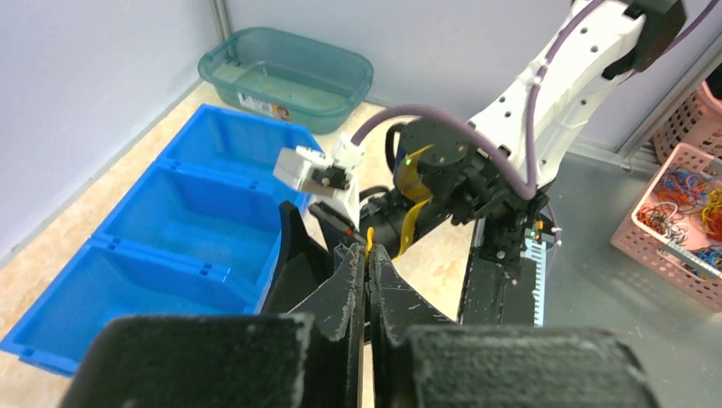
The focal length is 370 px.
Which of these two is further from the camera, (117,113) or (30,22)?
(117,113)

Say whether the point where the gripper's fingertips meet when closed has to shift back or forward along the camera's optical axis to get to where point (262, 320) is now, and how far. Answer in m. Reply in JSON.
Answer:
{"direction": "back", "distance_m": 0.114}

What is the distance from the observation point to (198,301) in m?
0.558

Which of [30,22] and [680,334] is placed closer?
[30,22]

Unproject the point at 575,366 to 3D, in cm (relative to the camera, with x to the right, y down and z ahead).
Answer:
(1.8, 1.4, 3.1)

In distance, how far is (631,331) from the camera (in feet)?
1.939

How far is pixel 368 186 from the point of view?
0.737 metres

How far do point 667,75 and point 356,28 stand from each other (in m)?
0.641

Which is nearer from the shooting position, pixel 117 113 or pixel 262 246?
pixel 262 246

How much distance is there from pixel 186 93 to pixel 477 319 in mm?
802

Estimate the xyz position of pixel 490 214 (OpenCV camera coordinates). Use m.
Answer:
(0.227, 0.019, 0.674)

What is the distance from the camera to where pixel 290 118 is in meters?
0.777

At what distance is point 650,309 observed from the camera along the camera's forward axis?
616 mm

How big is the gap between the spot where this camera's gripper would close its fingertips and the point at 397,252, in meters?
0.197

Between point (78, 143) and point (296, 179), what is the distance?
0.634 m

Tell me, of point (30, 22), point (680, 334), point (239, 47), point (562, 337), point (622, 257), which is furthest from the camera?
point (239, 47)

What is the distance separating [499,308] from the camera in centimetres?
59.9

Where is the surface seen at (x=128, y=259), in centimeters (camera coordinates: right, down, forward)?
(-32.4, 7.6, 49.5)

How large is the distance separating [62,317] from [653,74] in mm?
1063

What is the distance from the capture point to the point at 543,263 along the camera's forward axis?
25.77 inches

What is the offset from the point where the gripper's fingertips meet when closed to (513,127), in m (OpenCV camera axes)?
(0.144, -0.095, 0.210)

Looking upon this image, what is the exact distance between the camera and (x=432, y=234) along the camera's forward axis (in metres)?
0.682

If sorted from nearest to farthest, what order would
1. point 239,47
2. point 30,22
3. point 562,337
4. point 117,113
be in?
point 562,337 → point 30,22 → point 117,113 → point 239,47

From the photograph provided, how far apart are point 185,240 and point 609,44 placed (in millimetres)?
647

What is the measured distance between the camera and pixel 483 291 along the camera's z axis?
61.6 cm

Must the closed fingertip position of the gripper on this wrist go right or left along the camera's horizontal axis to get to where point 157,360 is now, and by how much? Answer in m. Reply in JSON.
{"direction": "left", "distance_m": 0.019}

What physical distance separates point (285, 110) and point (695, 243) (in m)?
0.836
